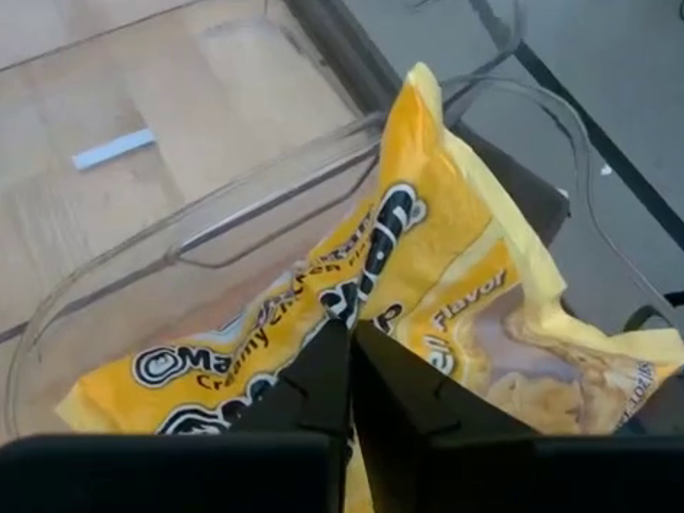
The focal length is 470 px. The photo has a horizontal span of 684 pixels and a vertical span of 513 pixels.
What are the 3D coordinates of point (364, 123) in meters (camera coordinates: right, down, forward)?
(0.012, -0.075, 0.268)

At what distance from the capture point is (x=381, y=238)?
4.45 inches

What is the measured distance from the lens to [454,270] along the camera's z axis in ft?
0.409

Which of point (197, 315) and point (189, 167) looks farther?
point (189, 167)

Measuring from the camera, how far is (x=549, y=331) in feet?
0.452

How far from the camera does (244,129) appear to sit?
0.824 feet

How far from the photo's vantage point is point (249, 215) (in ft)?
0.765

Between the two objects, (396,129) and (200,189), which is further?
(200,189)

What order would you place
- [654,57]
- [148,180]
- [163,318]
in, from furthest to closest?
[654,57]
[148,180]
[163,318]

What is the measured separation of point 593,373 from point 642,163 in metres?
1.599

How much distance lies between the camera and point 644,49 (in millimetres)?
1683

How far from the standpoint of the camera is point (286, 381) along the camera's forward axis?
0.239 ft

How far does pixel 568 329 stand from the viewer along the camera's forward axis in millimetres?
140

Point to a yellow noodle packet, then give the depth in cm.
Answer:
(474, 313), 13.1 cm

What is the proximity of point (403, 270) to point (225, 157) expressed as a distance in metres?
0.155

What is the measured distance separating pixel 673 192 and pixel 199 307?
162.5cm

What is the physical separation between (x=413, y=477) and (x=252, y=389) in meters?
0.061

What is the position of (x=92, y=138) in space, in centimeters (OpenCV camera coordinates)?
(-13.0, -6.1, 23.2)
